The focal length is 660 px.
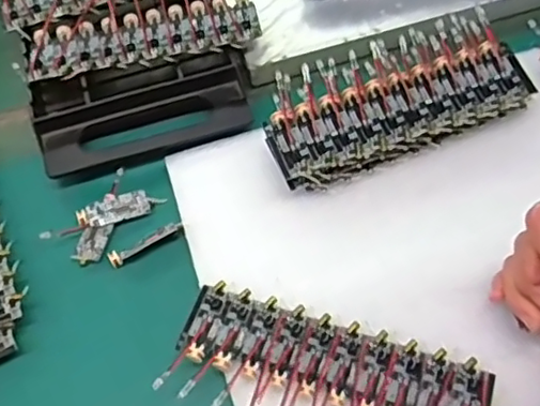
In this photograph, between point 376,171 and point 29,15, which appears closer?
point 376,171

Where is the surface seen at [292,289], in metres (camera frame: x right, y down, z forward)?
(0.013, 0.049, 0.372)

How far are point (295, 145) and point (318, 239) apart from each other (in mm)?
58

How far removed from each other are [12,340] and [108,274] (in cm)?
6.3

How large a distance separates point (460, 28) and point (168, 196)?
218 millimetres

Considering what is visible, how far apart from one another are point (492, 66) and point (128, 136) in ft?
0.783

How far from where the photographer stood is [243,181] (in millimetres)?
421

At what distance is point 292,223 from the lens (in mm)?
400

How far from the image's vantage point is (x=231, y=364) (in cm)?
35.2

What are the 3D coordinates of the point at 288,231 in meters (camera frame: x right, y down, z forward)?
(0.011, 0.017, 0.396)

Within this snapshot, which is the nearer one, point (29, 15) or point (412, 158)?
point (412, 158)

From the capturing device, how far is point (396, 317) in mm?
364

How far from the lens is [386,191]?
1.324 ft

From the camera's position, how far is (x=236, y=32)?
1.447 feet

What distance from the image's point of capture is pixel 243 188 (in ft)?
1.372

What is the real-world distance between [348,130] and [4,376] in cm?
24.2

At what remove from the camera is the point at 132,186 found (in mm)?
426

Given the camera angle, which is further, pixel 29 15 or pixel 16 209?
pixel 29 15

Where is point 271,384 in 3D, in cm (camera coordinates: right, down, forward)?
(0.1, 9.4, 34.3)

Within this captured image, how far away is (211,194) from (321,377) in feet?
0.448

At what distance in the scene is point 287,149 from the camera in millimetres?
396
